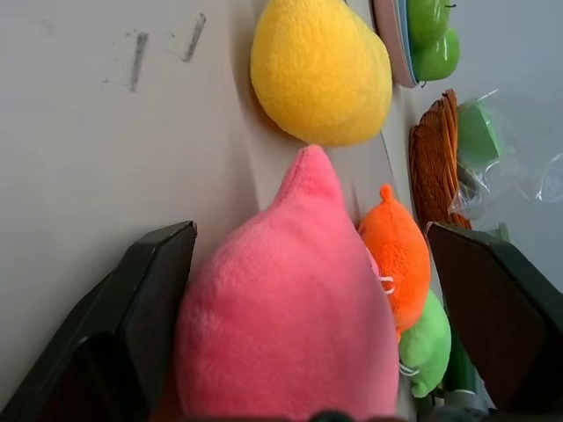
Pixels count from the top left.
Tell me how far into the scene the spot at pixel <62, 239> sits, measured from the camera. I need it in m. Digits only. 0.072
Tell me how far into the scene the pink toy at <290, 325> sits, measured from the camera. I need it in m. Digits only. 0.076
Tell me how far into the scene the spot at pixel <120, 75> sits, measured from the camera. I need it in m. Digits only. 0.090
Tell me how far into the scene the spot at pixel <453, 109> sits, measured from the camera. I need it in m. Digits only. 0.431
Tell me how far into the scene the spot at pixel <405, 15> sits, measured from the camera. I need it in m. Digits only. 0.347
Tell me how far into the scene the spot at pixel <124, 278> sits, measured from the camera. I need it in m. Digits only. 0.065
